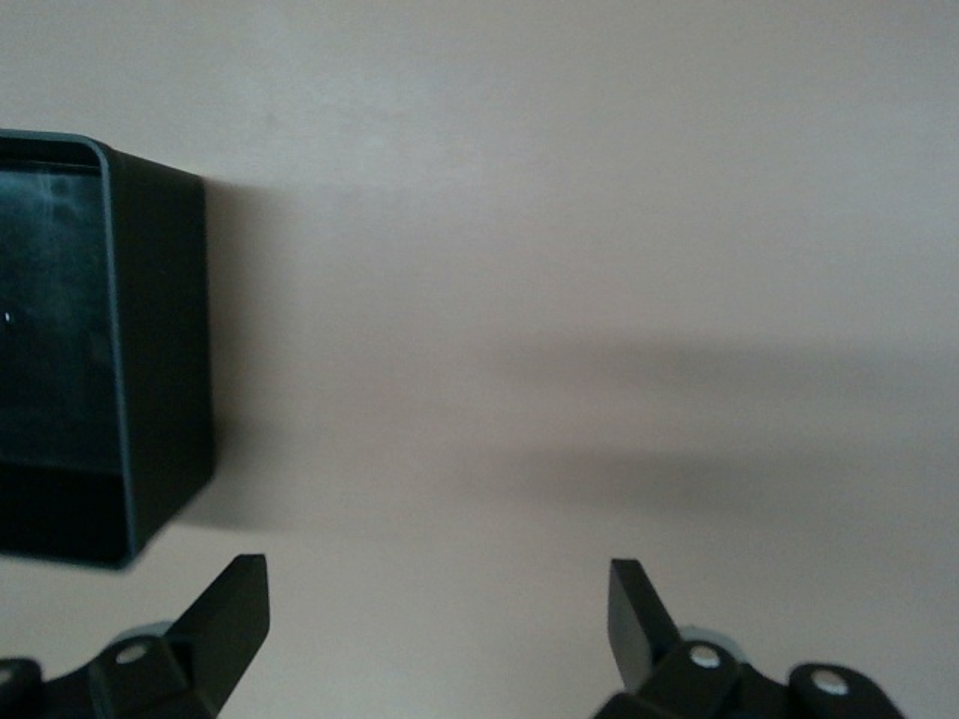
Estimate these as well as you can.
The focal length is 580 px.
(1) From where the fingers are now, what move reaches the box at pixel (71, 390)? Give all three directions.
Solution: 11.5 in to the left / 0.3 in up / 10.5 in forward
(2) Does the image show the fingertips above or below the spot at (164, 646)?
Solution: above
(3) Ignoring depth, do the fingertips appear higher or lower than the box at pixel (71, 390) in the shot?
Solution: lower
